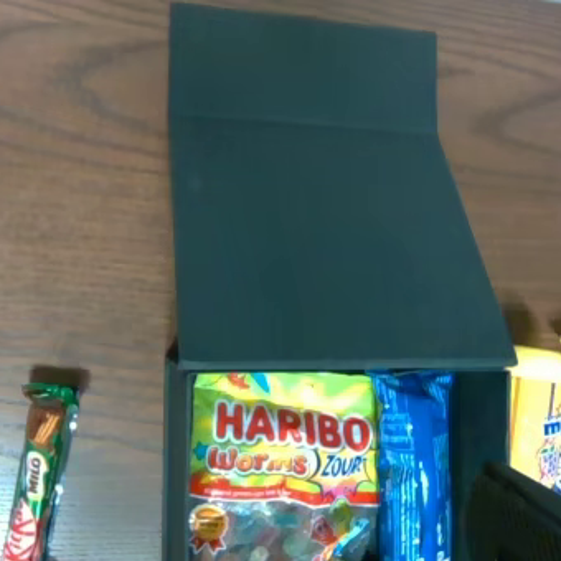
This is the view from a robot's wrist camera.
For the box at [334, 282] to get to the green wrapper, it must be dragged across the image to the left.
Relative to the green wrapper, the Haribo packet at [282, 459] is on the right in the image.
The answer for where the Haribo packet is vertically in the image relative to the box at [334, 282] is down.
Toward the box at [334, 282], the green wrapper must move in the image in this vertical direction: up.
